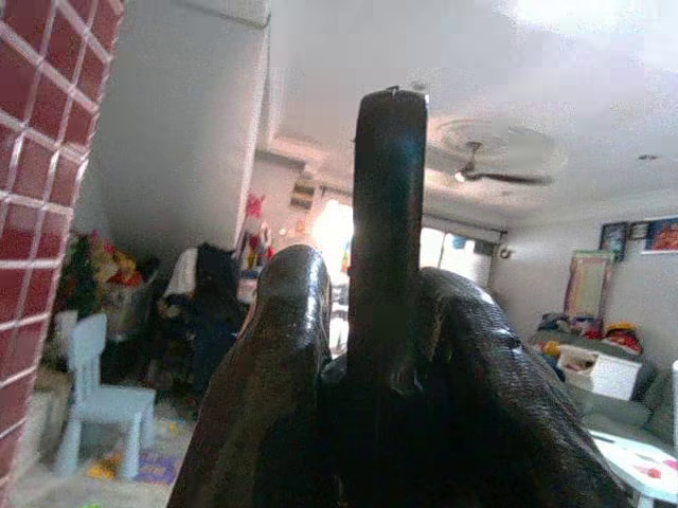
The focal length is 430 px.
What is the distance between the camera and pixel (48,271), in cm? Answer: It's about 37.4cm away.
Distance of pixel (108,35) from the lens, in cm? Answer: 40.0cm from the camera.
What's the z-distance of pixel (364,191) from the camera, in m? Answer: Close to 0.073m.
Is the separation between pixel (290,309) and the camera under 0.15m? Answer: Yes
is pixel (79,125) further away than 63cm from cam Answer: No
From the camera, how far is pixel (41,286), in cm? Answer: Pixel (41,286) sits about 37.1cm away.
